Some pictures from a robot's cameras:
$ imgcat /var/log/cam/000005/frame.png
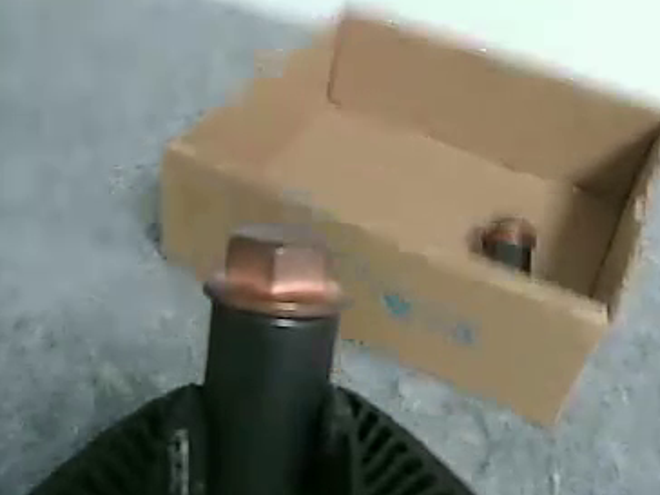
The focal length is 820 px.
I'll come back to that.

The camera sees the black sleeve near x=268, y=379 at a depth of 0.113 m.
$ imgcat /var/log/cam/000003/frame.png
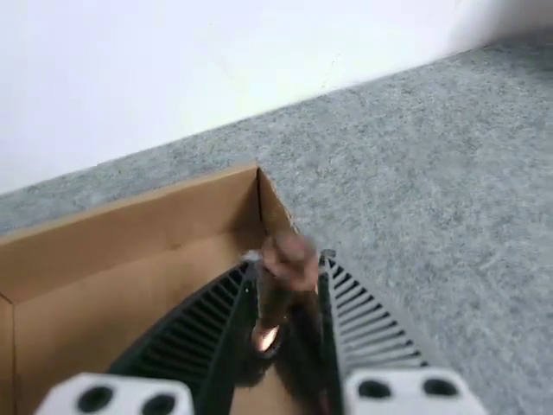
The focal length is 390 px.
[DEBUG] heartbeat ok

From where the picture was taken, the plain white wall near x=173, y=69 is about 0.255 m away.
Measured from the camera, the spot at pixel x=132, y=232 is 0.212 m away.
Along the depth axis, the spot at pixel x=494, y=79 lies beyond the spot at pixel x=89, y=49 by 0.122 m.
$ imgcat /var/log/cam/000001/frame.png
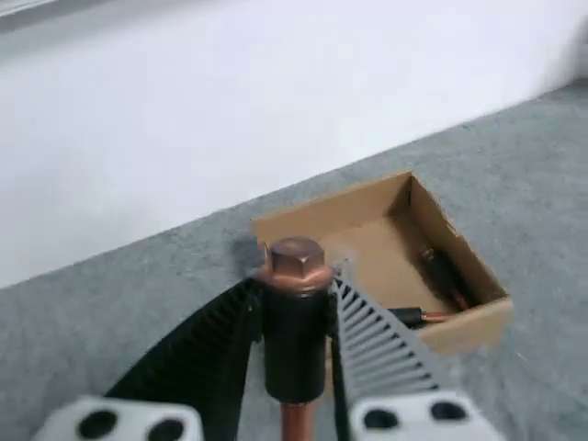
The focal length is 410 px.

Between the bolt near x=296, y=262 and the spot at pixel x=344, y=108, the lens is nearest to the bolt near x=296, y=262.
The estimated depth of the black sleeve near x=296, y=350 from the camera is 0.121 m.
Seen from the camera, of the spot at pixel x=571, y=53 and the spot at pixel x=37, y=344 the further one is the spot at pixel x=571, y=53.
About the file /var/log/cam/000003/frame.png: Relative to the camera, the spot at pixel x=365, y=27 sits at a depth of 0.299 m.
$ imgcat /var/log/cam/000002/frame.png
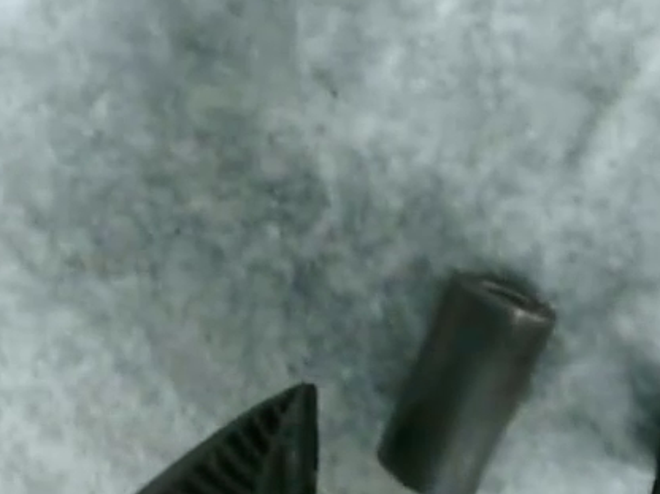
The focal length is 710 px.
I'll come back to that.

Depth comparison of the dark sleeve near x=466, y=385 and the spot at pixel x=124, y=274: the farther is the spot at pixel x=124, y=274.
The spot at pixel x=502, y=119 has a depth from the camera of 0.114 m.
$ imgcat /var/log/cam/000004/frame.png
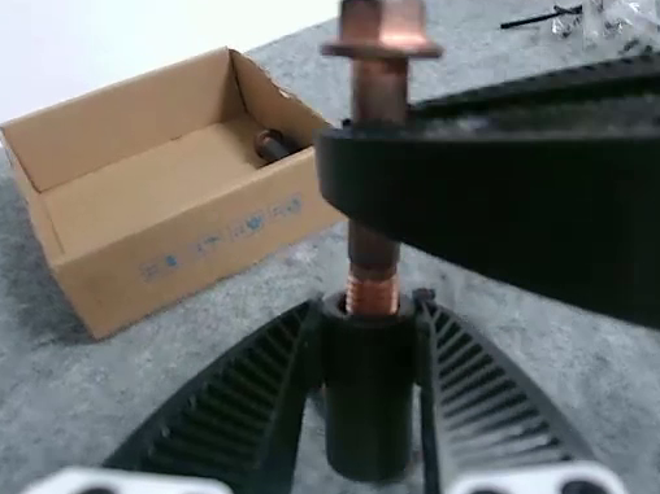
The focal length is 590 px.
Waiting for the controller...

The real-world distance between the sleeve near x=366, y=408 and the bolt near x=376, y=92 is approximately 0.064 m.
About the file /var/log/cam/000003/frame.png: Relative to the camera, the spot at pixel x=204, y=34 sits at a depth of 0.247 m.
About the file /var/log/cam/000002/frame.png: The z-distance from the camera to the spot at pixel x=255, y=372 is 0.134 m.
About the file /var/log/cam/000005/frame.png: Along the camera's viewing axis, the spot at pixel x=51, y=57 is 0.407 m out.
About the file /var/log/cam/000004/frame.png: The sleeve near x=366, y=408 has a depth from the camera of 0.122 m.
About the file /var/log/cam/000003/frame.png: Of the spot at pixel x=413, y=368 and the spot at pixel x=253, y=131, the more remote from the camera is the spot at pixel x=253, y=131.
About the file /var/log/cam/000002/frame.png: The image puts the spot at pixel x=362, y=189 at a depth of 0.123 m.
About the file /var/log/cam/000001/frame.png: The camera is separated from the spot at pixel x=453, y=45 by 0.427 m.
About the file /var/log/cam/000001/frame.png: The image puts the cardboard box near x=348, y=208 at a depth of 0.392 m.
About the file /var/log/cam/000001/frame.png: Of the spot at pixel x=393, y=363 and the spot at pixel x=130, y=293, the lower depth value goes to the spot at pixel x=393, y=363.
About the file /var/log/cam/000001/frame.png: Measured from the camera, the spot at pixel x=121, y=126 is 0.366 m away.
